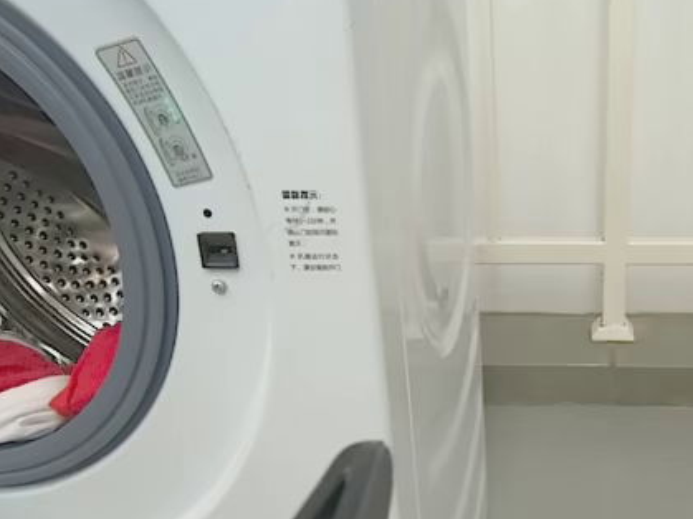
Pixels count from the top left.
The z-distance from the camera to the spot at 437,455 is 627 millimetres.
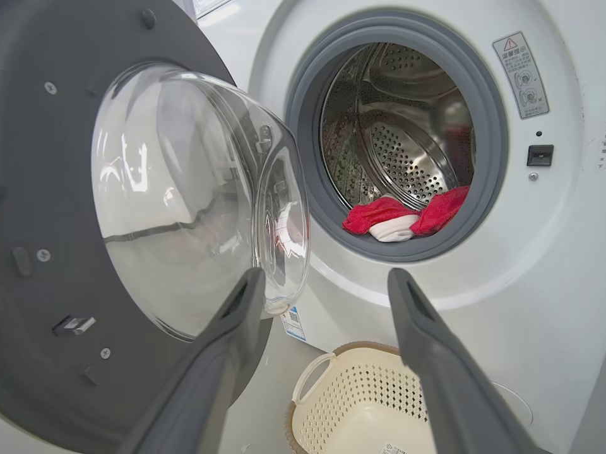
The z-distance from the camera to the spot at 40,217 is 170 millimetres.
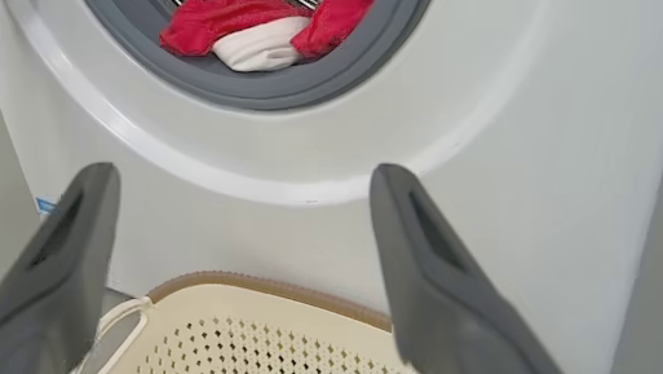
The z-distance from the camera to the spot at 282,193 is 539 millimetres.
